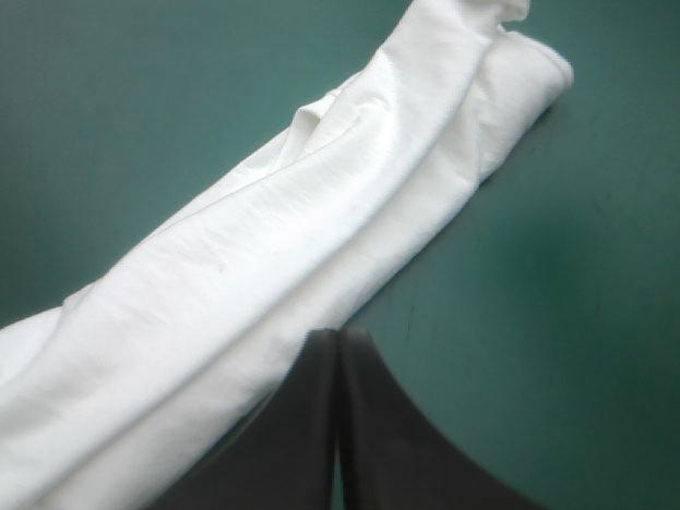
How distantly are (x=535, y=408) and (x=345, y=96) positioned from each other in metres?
0.201

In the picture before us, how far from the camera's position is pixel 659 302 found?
1.049ft

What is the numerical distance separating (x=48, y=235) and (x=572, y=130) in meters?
0.325

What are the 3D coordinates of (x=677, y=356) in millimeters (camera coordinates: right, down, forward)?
(188, 57, 310)

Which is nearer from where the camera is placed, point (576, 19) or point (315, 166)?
point (315, 166)

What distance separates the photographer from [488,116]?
327mm

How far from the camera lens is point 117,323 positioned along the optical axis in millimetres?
248

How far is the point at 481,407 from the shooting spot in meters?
0.290

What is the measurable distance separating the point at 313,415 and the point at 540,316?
25.5 centimetres

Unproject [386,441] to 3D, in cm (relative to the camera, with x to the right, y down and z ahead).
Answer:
(0.6, 2.6, 7.6)

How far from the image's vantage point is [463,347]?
29.9 centimetres

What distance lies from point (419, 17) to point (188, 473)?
0.279 metres

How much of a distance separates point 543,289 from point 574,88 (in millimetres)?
148

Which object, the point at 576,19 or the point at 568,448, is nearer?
the point at 568,448

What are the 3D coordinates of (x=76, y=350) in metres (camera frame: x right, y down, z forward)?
(-0.116, 0.042, 0.243)

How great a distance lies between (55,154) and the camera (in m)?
0.314

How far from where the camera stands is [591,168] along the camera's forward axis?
1.133 ft

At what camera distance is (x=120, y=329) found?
0.248 meters

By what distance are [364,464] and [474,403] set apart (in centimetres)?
23.5

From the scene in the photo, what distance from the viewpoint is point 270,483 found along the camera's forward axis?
0.066 meters
